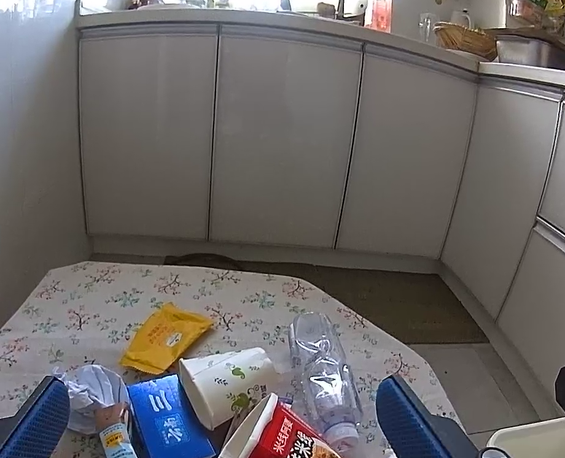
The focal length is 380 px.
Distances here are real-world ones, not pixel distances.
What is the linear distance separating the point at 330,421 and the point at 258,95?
34.41 inches

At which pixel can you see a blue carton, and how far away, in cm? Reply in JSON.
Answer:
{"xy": [167, 428], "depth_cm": 28.9}

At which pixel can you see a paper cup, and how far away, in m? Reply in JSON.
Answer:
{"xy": [228, 376], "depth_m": 0.328}

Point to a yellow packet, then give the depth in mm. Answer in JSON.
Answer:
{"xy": [167, 336], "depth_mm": 435}

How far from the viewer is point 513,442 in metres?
0.36

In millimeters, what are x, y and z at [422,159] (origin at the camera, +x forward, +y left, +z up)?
(1120, -441, 225)

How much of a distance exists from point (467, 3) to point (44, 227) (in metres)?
1.91

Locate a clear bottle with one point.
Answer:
[323, 376]

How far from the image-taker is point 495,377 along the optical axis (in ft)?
2.74

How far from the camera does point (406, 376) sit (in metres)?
0.45

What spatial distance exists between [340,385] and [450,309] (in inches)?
35.40

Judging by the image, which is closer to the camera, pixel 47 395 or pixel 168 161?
pixel 47 395

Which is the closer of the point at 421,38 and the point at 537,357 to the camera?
the point at 537,357

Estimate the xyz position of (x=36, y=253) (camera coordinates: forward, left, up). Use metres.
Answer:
(0.763, 0.579, -0.045)

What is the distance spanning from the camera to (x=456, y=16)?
1.34 metres

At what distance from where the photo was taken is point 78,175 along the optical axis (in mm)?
992

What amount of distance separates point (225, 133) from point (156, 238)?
401 millimetres

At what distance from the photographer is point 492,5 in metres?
1.22

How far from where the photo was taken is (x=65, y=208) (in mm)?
919

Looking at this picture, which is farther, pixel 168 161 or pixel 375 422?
pixel 168 161

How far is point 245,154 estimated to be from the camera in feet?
3.48
